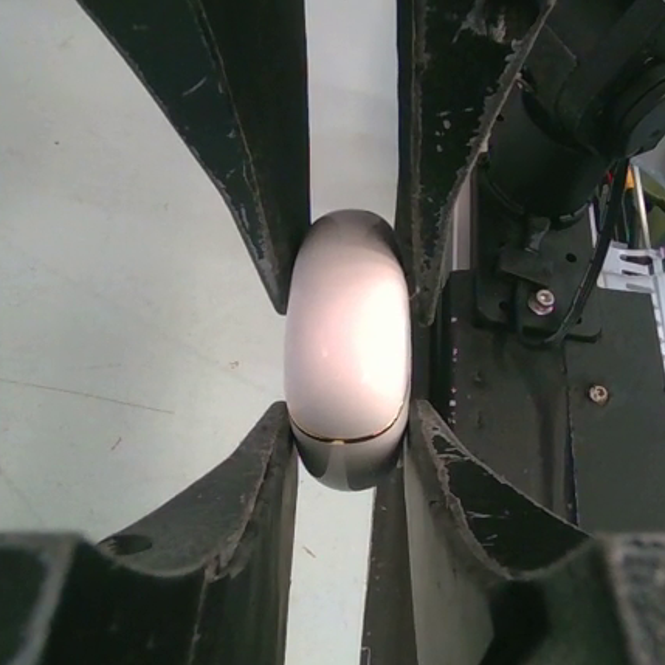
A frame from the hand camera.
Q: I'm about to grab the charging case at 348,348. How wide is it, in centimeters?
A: 2.2 centimeters
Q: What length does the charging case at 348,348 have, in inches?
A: 2.1 inches
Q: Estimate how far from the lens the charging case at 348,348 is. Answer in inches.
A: 4.5 inches
